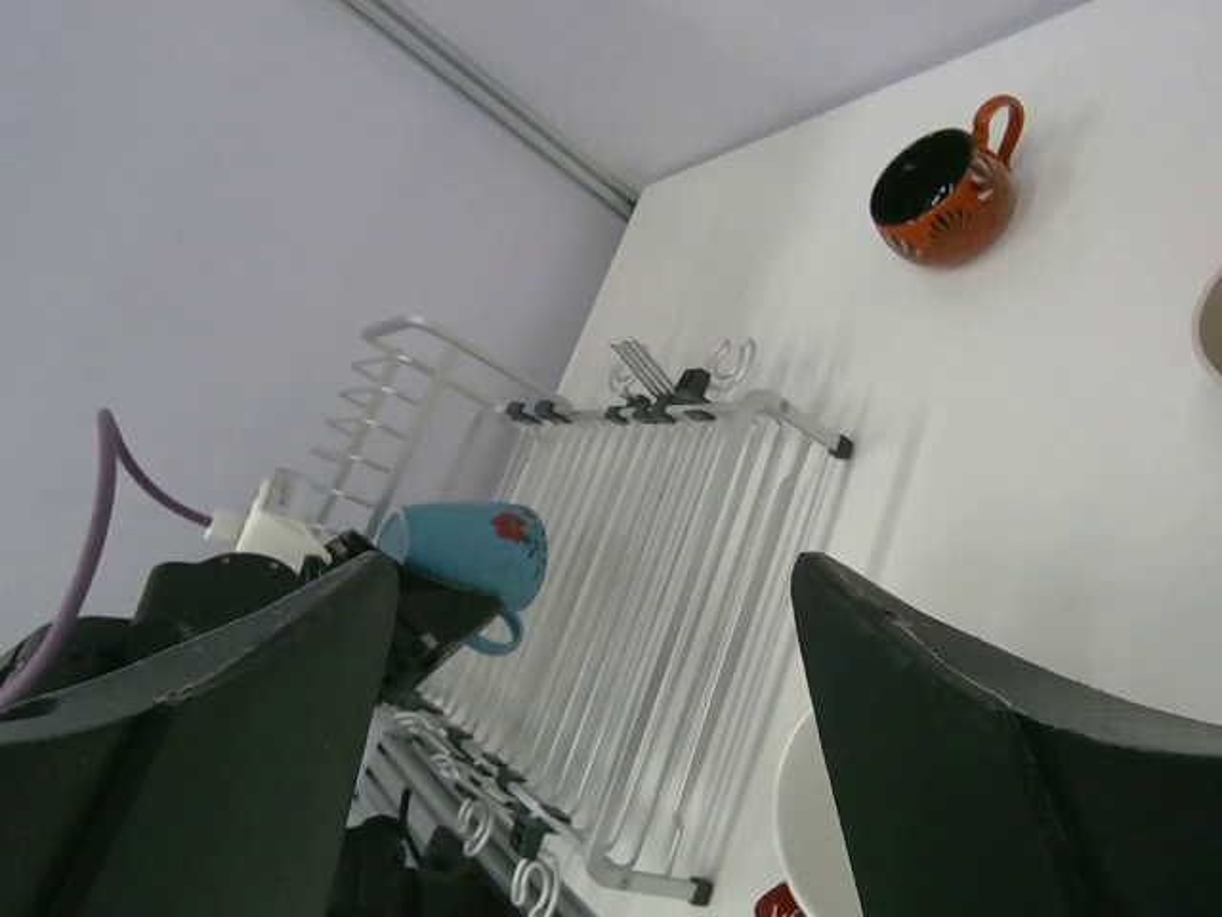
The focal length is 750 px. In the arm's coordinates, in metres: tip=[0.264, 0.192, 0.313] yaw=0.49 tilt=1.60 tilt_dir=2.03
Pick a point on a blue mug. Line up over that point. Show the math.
Blue mug: at (472, 545)
Going straight down, the gripper lands at: (1146, 850)
Error right in the image ≈ -0.252 m
Error up in the image ≈ 0.198 m
Image right, in the arm's axes = (cos(yaw), sin(yaw)) = (cos(0.49), sin(0.49)) = (0.882, 0.471)
Image up, in the arm's axes = (-sin(yaw), cos(yaw)) = (-0.471, 0.882)
Move = error right × image right + error up × image up = -0.252 × (0.882, 0.471) + 0.198 × (-0.471, 0.882) = (-0.316, 0.056) m
Target = tip + move = (0.264, 0.192) + (-0.316, 0.056) = (-0.052, 0.248) m
Length of the move = √((-0.316)² + 0.056²) = 0.321 m
Already lined up (within 0.02 m)? 0.321 ≥ 0.02, so no
